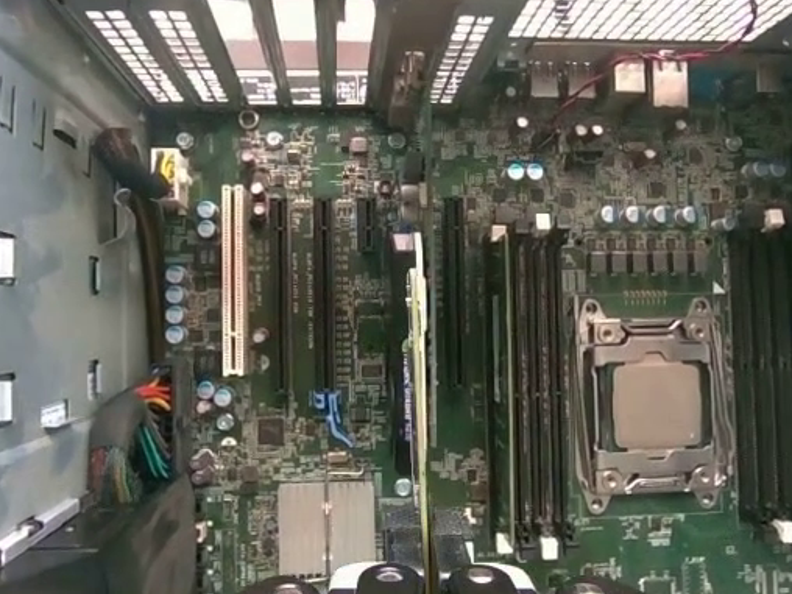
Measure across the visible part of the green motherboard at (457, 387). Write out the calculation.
True size ≈ 26.6 cm
Edge pixels: (202, 401), (752, 373)
Size in the image = sqrt((752 - 202)^2 + (401 - 373)^2) = 551 px
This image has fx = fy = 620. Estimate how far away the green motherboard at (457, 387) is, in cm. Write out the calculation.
Distance from the camera = focal length * true size / size in the image = 620 * 26.6 / 551 = 29.9 cm
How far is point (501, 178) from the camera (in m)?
0.30
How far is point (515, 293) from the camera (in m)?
0.29
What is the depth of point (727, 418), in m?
0.30
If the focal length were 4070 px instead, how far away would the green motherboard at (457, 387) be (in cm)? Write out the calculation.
Distance from the camera = focal length * true size / size in the image = 4070 * 26.6 / 551 = 196.5 cm
